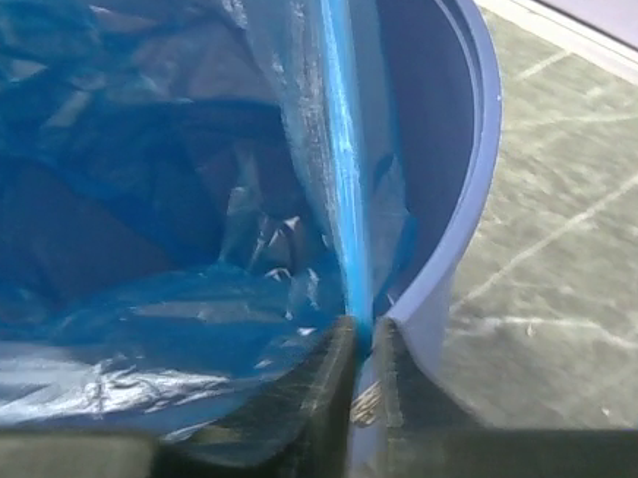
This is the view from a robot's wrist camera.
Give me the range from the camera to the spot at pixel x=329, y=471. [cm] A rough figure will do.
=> That's 8 centimeters.
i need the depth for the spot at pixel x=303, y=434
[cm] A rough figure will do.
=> About 8 centimeters.
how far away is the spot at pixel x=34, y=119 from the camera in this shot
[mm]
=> Somewhere near 281 millimeters.
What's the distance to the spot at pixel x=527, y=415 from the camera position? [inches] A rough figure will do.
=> Approximately 15 inches.
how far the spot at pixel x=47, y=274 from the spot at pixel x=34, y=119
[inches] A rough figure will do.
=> It's about 3 inches.
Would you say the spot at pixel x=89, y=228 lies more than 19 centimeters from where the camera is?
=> Yes.
